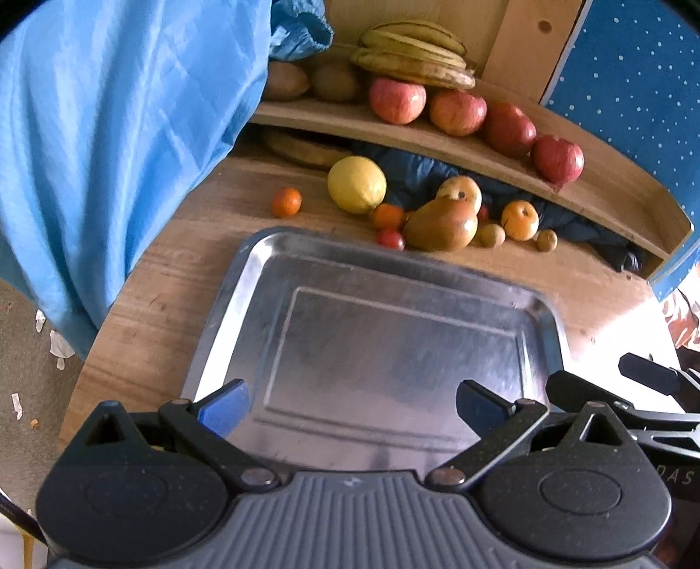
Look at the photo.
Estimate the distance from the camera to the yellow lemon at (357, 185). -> Its depth is about 283 mm.
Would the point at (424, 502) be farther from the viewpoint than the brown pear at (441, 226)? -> No
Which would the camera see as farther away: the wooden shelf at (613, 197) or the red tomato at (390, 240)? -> The wooden shelf sits farther back.
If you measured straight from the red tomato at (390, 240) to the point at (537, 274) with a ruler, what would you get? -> It's about 181 mm.
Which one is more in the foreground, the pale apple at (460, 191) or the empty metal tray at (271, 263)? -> Pretty sure it's the empty metal tray.
